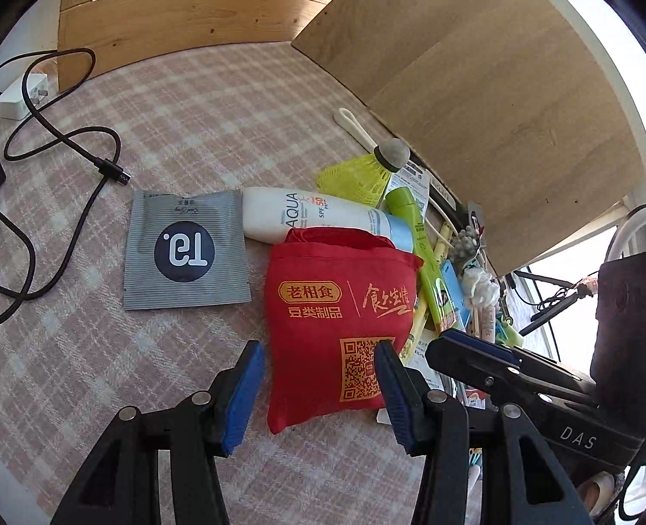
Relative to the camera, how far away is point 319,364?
0.391 feet

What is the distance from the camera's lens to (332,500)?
0.126m

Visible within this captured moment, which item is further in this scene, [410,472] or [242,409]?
[410,472]

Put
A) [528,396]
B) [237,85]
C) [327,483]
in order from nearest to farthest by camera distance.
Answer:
[528,396] → [327,483] → [237,85]

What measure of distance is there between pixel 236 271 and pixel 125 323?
0.072 meters

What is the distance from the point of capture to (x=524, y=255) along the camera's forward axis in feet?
1.200

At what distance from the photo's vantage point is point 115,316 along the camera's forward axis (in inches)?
4.18

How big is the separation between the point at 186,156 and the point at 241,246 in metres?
0.087

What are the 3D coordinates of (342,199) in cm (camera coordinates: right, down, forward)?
(1.4, -4.7, 19.2)

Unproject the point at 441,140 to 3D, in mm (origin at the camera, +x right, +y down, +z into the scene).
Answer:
(176, -184, 336)

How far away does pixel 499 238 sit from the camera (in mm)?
374

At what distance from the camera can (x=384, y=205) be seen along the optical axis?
24.5 cm

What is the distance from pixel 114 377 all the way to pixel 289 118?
262 millimetres

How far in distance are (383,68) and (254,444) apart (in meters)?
0.455

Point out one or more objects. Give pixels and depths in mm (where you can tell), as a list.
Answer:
- wooden board (496, 92): 260 mm
- red fabric pouch (338, 312): 131 mm
- white AQUA sunscreen tube (316, 215): 174 mm
- black cable (67, 140)

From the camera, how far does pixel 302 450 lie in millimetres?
133

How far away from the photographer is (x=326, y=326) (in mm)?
127
